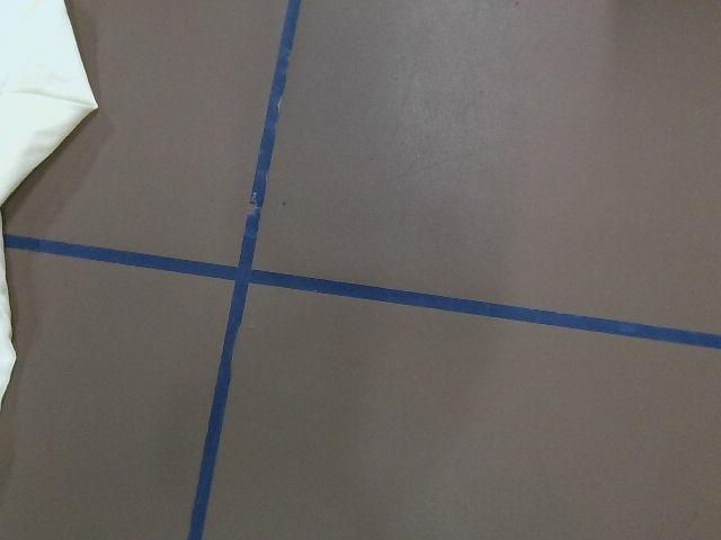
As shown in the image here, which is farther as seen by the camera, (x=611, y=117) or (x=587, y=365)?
(x=611, y=117)

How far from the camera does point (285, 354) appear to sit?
375 millimetres

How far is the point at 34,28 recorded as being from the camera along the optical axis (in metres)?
0.407

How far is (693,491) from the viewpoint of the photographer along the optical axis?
35.9 centimetres

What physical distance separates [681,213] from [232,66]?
0.357 meters

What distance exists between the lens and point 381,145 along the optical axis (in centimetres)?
39.5

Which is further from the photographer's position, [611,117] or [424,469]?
[611,117]

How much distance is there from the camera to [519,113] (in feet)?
1.304

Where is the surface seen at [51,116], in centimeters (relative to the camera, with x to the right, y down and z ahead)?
(-22.9, -11.2, 38.4)

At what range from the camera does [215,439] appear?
0.367 metres

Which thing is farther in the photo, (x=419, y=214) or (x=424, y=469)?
(x=419, y=214)

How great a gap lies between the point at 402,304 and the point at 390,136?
0.128 m

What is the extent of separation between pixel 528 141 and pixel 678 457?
0.819 ft

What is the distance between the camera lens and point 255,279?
0.382 m

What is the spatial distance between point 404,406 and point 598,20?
1.094 ft

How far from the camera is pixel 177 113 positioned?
1.317 ft

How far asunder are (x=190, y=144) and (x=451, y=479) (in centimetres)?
31.1

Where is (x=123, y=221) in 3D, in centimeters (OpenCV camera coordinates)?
(-17.9, -3.5, 39.0)

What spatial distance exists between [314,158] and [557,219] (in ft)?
0.612

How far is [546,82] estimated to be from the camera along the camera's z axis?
40.1cm

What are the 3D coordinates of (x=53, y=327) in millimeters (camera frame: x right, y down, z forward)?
(-225, 44, 379)
